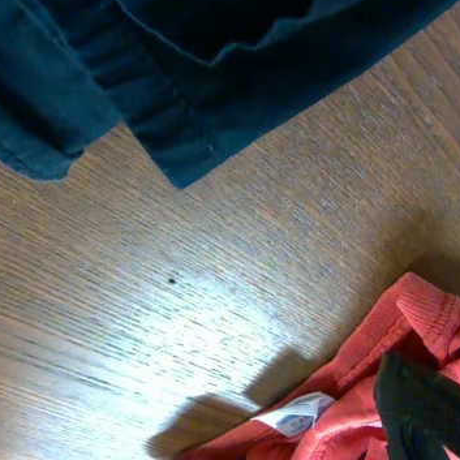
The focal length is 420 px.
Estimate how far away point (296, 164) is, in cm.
14.5
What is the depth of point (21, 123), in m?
0.093
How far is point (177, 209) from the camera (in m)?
0.147
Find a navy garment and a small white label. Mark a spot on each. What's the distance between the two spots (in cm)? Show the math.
Navy garment: pixel (41, 64), depth ~ 9.0 cm
Small white label: pixel (293, 418), depth ~ 20.3 cm
Gap across the image ~ 15.3 cm
Depth gap = 20.3 - 9.0 = 11.3 cm
Straight-line distance = sqrt(gap across the image**2 + depth gap**2) = sqrt(15.3**2 + 11.3**2) = 19.0 cm
